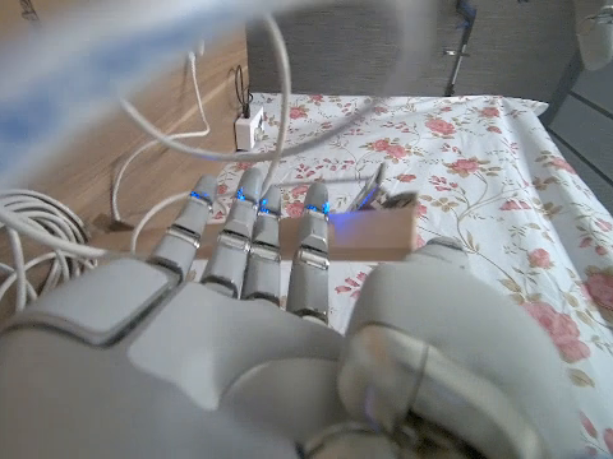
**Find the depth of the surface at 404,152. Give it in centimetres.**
It's 76.0cm away.

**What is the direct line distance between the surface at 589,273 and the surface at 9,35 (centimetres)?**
I get 81.1cm.

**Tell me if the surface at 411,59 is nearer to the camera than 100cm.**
No.

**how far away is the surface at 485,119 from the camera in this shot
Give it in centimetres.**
The camera is 88.9cm from the surface at 485,119.

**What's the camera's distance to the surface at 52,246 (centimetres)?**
25.7cm, roughly.

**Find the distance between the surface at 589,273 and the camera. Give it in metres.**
The depth is 0.521m.

